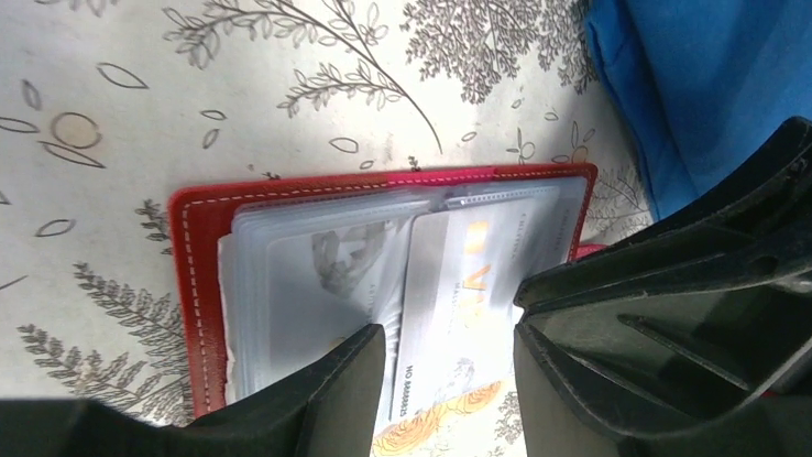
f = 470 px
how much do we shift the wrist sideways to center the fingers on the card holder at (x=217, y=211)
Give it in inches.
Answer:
For the fingers to line up with the card holder at (x=217, y=211), the hand should shift 2.2 in to the left.
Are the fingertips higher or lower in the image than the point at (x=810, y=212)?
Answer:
The fingertips are lower in the image.
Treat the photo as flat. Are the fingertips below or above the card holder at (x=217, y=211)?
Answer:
In the photo, the fingertips are below the card holder at (x=217, y=211).
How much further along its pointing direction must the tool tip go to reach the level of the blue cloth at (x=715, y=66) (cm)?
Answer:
Moving straight along its axis, the tool tip reaches the level of the blue cloth at (x=715, y=66) after 8.1 cm.
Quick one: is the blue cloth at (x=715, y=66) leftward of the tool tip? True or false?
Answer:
false
